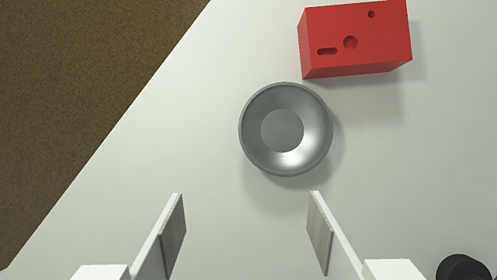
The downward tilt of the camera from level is 88 deg.
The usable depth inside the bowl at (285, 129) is 1.5 in.
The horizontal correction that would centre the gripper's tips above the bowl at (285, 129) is 3.6 in.
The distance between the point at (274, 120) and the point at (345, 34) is 7.3 in.
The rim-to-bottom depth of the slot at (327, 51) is 0.5 in.
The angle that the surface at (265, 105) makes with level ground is 36 deg.
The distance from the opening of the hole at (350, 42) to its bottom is 0.4 in.
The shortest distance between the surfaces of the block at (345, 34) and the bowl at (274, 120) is 1.0 in.
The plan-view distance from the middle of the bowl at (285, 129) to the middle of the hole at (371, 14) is 9.4 in.
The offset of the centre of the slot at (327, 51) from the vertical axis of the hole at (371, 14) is 3.9 in.
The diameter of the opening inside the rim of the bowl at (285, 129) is 6.1 in.
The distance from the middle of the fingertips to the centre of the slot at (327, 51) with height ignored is 9.2 in.
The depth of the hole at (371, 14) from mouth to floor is 0.4 in.
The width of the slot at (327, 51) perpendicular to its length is 0.5 in.
